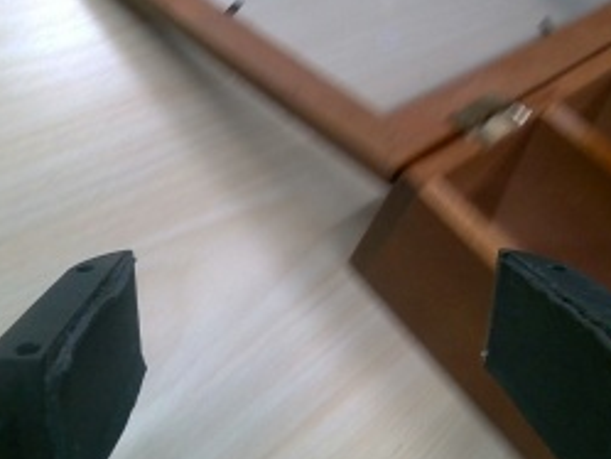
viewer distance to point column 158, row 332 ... 15.9 centimeters
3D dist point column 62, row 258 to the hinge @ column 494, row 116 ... 14.4 centimeters
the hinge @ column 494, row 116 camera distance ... 17.3 centimeters
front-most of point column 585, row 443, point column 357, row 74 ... point column 585, row 443
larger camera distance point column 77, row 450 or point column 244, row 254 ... point column 244, row 254
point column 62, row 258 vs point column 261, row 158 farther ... point column 261, row 158
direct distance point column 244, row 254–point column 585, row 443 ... 12.5 centimeters
